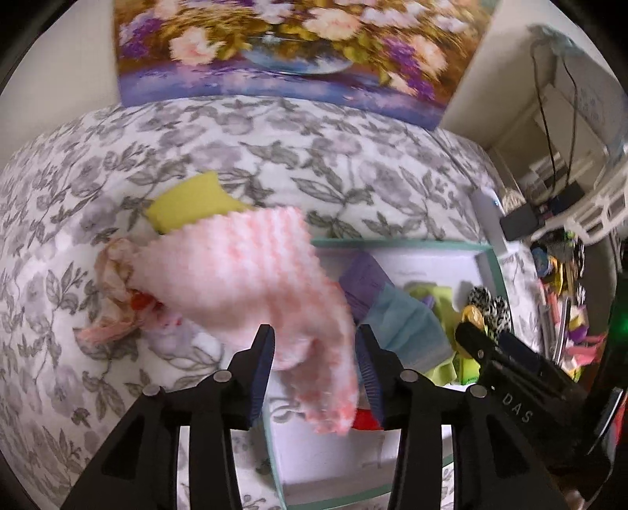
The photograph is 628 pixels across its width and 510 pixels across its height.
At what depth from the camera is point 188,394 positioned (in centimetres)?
6.7

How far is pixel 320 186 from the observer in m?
0.263

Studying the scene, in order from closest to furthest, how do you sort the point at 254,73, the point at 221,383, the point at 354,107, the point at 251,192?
the point at 221,383 → the point at 251,192 → the point at 254,73 → the point at 354,107

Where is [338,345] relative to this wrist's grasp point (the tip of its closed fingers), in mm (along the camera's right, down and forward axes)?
(17, 13, 17)

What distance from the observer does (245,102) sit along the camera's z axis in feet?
0.978

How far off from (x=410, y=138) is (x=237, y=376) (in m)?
0.424

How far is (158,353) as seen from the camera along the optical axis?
0.170 metres

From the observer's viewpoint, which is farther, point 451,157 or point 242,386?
point 451,157

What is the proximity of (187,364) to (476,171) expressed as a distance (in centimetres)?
55.2

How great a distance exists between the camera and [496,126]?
397mm

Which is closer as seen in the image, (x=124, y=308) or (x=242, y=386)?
(x=242, y=386)

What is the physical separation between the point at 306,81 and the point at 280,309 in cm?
35.4

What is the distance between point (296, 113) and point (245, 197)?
0.593 feet

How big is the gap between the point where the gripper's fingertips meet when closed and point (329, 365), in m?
0.031

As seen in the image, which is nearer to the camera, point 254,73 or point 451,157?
point 254,73

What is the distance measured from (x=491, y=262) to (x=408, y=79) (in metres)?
0.321

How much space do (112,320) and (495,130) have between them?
800mm

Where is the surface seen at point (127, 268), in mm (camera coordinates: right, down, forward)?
(-159, -1, 162)

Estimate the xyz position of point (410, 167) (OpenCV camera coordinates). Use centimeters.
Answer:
(14.2, -14.9, 30.7)

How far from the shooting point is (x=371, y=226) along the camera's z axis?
0.259 meters

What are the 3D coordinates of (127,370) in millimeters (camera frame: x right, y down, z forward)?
(-168, 91, 156)

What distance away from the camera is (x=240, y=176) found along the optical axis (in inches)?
9.73

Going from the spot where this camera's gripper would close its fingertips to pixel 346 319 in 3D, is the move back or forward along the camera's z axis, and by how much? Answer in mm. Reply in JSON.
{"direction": "forward", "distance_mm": 30}

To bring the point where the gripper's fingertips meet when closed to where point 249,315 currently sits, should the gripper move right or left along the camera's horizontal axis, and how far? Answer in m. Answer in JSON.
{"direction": "left", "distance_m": 0.042}

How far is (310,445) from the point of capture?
16.8 cm

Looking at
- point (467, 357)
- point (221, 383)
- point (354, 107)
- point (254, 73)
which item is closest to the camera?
point (221, 383)

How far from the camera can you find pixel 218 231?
147 mm
